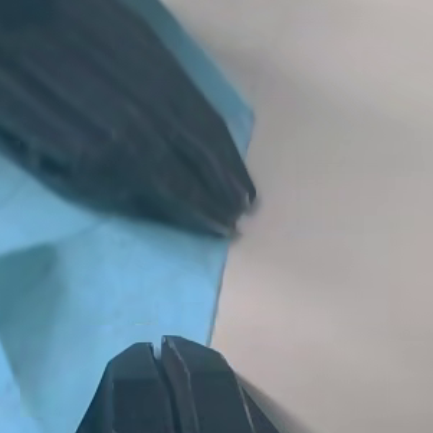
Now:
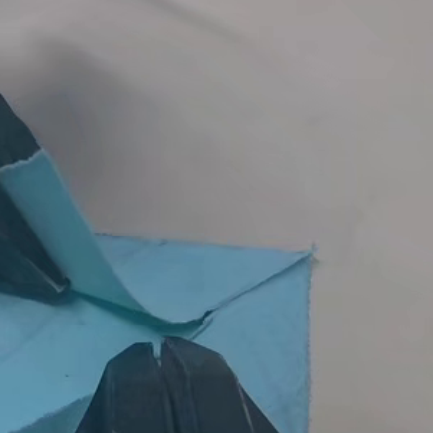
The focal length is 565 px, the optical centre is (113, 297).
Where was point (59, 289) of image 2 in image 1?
moved
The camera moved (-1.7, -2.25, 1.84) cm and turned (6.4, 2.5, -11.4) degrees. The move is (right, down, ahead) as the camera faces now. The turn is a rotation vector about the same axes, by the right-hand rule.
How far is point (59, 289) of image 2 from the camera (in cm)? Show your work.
In image 1: it moved, so can't triangulate
Depth: about 10.8 cm
